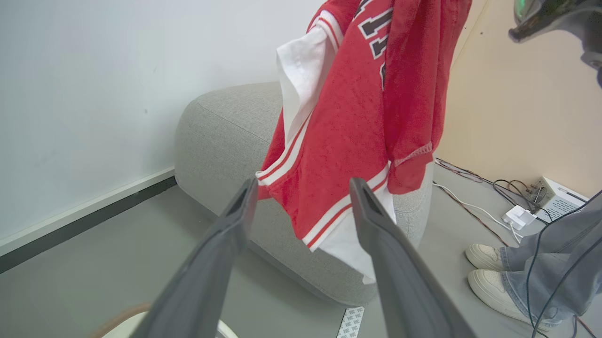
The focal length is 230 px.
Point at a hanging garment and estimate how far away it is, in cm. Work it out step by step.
Position in the image: (358, 141)
Edges: (280, 113), (438, 146)
Size in the image = sqrt((438 - 280)^2 + (146 - 113)^2) = 161 px
True size: about 13.6 cm
Depth = focal length * true size / size in the image = 230 * 13.6 / 161 = 19.4 cm
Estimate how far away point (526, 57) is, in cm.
101.0
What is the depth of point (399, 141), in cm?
19.5
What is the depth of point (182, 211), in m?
0.607
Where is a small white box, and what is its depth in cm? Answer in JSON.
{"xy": [554, 196], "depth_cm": 100.5}
